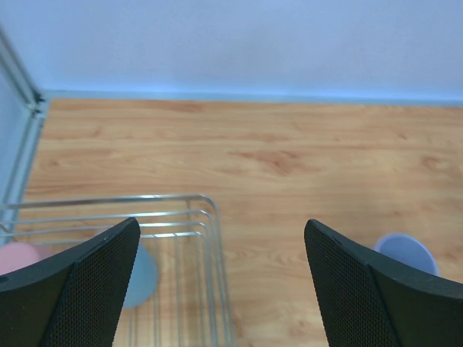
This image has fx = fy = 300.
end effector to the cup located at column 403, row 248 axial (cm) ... 11
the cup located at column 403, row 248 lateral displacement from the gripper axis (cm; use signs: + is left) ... -24
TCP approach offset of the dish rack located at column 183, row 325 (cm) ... 3
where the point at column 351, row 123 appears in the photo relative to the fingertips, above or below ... above
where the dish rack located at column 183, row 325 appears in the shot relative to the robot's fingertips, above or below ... below
